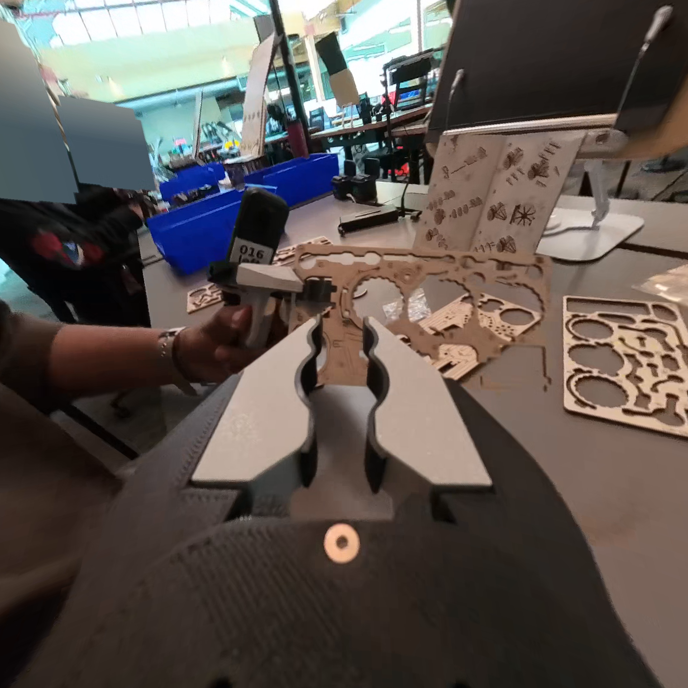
> Checking: how far is point x=469, y=311 from point x=552, y=58? Use centimetres. Reply in plain English.
Best guess: 28.9 cm.
> does point x=16, y=517 sit closer to the lens than point x=296, y=233 does
(yes/no)
yes
> What distance separates point x=419, y=420 from the camera? Use centimetres. Reply in plain English.
Its depth is about 7.8 cm.
